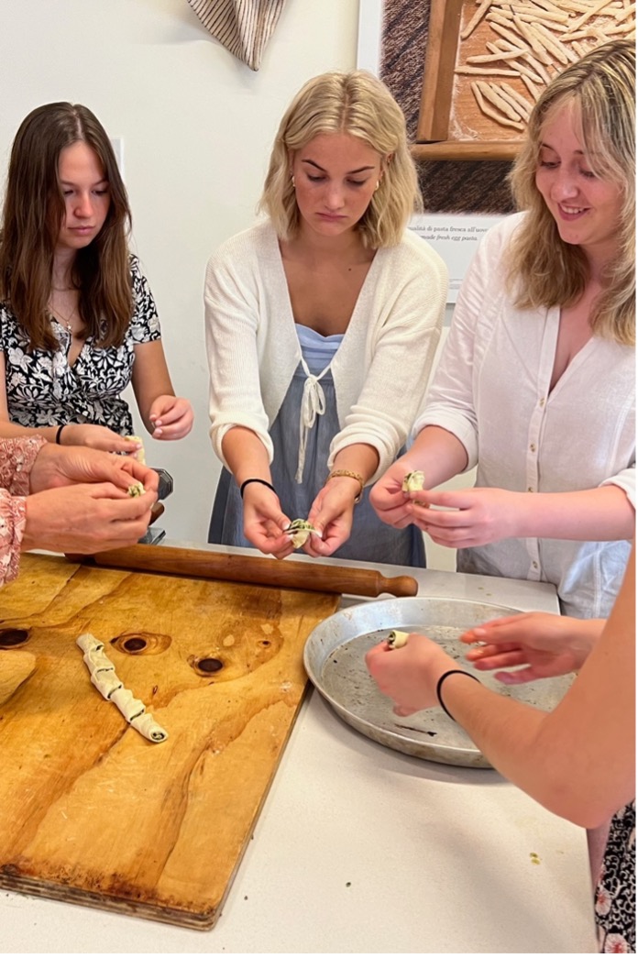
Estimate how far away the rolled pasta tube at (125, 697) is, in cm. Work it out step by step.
Edges: (78, 637), (155, 744)
True size ≈ 17.8 cm
Size in pixels = √((155 − 78)² + (744 − 637)²) = 132 px
Focal length ≈ 800 px
Distance = focal length × true size / size in pixels = 800 × 17.8 / 132 = 107.9 cm
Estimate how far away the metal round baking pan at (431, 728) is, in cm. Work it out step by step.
Edges: (303, 652), (559, 703)
True size ≈ 37.8 cm
Size in pixels = √((559 − 303)² + (703 − 652)²) = 261 px
Distance = focal length × true size / size in pixels = 800 × 37.8 / 261 = 115.9 cm
